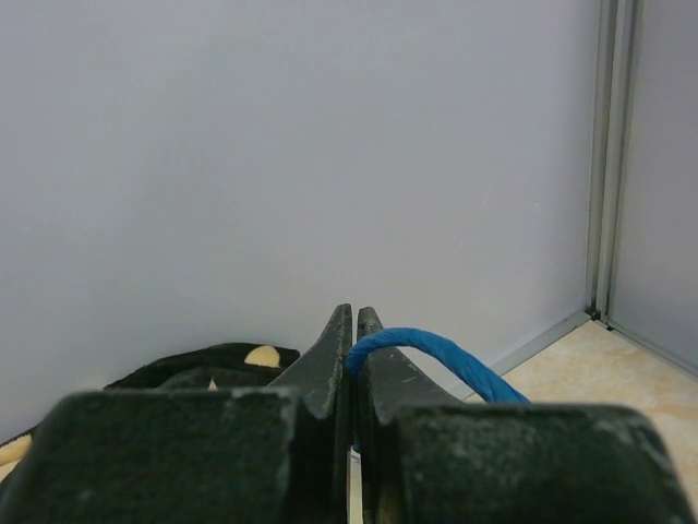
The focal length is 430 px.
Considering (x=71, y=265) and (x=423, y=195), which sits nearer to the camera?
(x=71, y=265)

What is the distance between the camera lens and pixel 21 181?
0.324 meters

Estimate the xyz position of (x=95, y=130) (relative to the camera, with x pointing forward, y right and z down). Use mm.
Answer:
(330, -203, -103)

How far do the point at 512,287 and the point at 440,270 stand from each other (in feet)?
0.456

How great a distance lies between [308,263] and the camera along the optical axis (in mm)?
455

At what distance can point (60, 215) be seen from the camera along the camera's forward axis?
1.126 ft

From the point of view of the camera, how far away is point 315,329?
1.612 feet

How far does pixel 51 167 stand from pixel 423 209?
1.163 ft

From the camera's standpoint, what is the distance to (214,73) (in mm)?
348

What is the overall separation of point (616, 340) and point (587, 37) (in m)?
0.408

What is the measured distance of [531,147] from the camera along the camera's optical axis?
1.710 ft

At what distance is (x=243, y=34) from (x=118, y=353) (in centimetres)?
31.1

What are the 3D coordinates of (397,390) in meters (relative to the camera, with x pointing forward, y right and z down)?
(0.078, 0.008, 0.023)

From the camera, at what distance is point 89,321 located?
1.262 feet

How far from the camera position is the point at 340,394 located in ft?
0.261

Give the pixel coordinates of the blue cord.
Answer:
[436, 355]

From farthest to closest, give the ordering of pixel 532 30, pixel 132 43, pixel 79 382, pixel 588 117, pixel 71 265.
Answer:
pixel 588 117
pixel 532 30
pixel 79 382
pixel 71 265
pixel 132 43

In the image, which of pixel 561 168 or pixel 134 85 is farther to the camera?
pixel 561 168
